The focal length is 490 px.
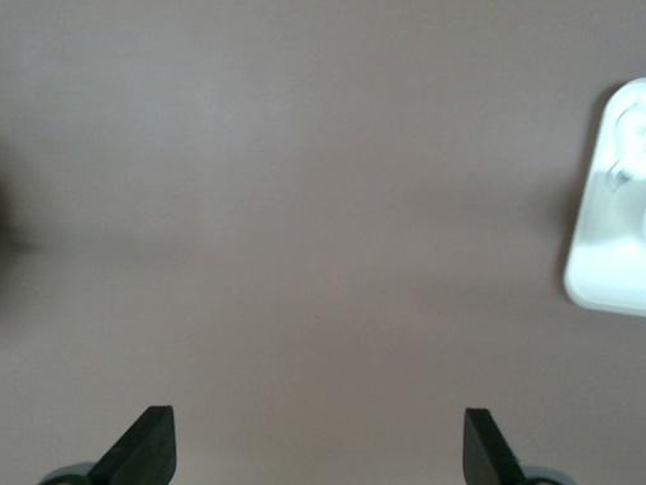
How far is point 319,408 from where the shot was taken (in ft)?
1.751

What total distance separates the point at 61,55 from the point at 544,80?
1.518 ft

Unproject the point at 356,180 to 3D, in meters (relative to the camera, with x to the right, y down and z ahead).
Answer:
(0.034, -0.061, 0.486)

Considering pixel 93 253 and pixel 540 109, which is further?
pixel 93 253

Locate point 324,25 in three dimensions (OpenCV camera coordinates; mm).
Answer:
(2, -203, 461)

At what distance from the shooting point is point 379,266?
500mm

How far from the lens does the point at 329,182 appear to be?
0.488 m

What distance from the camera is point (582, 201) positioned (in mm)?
469

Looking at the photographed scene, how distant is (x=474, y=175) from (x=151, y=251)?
33.6 centimetres

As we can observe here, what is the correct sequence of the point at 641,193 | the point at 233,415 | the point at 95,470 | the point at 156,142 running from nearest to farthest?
1. the point at 95,470
2. the point at 641,193
3. the point at 156,142
4. the point at 233,415

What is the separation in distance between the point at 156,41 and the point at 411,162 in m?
0.270

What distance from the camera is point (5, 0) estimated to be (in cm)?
48.0

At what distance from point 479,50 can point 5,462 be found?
0.680 meters

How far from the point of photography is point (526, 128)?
46.4cm

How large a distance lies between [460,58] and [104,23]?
33.9cm

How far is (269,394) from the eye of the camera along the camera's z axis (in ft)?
1.756

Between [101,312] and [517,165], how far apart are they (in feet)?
1.491

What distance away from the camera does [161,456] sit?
143 millimetres

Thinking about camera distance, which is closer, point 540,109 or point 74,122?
point 540,109

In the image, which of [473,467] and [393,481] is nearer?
[473,467]

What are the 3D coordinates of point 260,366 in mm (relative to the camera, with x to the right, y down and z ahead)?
(-67, 133, 530)

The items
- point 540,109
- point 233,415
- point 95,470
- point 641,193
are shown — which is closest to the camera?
point 95,470

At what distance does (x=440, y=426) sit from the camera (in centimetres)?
52.7
